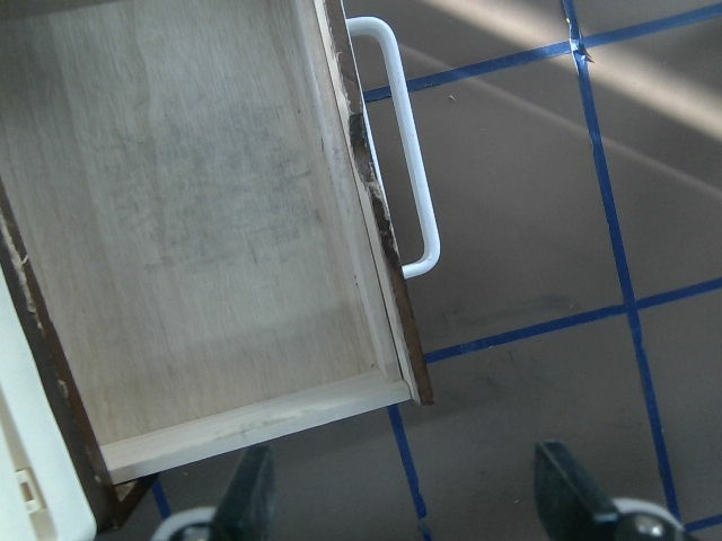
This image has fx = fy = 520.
Question: Before approaching the handle, how far must I move horizontally and vertically to be lined up? I need it in inches.
Answer: 0.3 in left and 7.4 in up

